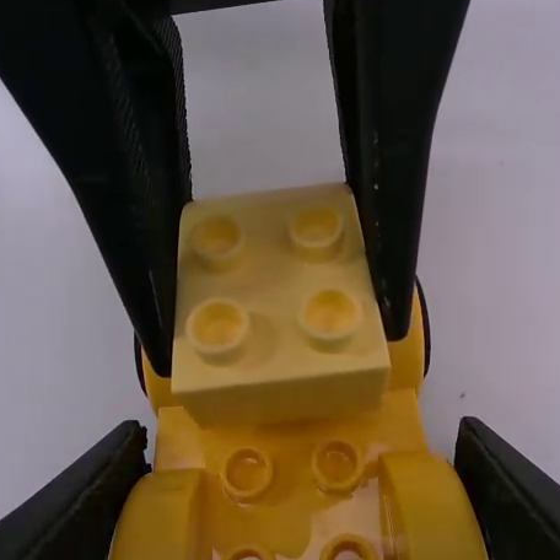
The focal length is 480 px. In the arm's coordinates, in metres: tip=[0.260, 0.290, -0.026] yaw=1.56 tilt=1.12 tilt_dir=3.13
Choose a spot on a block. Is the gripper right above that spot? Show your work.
Block: at (281, 343)
Where the gripper would land: (304, 448)
Gap right in the image ≈ -0.003 m
Gap up in the image ≈ 0.005 m
Image right, in the arm's axes = (cos(yaw), sin(yaw)) = (cos(1.56), sin(1.56)) = (0.011, 1.000)
Image up, in the arm's axes = (-sin(yaw), cos(yaw)) = (-1.000, 0.011)
Move = gap right × image right + gap up × image up = -0.003 × (0.011, 1.000) + 0.005 × (-1.000, 0.011) = (-0.005, -0.003) m
New position = tip + move = (0.260, 0.290) + (-0.005, -0.003) = (0.255, 0.287) m
Length of the move = √((-0.005)² + (-0.003)²) = 0.006 m
Lined up (within 0.02 m)? 0.006 < 0.02, so yes
